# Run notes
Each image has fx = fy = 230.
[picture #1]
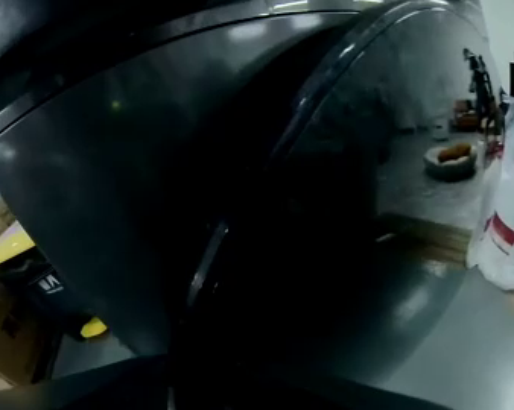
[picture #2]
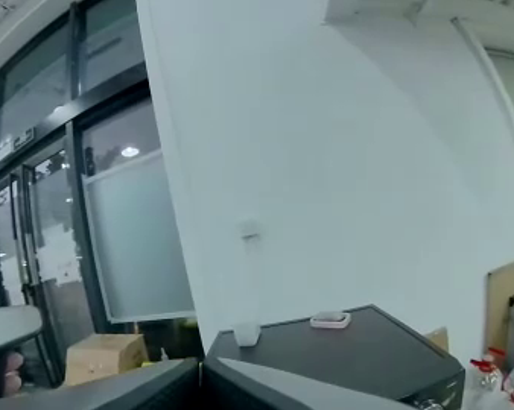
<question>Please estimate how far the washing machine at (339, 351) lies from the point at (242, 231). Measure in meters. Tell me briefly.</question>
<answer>About 0.738 meters.</answer>
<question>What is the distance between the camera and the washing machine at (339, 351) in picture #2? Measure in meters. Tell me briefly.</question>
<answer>0.508 meters or so.</answer>
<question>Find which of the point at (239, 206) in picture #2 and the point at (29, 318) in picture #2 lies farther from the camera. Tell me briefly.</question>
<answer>The point at (239, 206) in picture #2, I'd say.</answer>
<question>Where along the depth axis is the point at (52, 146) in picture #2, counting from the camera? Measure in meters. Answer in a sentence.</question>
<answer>The point at (52, 146) in picture #2 sits about 1.579 meters away.</answer>
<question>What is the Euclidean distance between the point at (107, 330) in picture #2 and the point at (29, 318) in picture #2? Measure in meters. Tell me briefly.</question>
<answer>Looks like 1.763 meters.</answer>
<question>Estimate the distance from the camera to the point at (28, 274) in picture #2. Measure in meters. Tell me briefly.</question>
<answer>Depth: 1.434 meters.</answer>
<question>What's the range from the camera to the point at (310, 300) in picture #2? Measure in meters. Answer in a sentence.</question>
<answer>The depth is 1.087 meters.</answer>
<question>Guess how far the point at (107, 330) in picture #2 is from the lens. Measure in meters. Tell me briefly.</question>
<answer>Estimated at 1.325 meters.</answer>
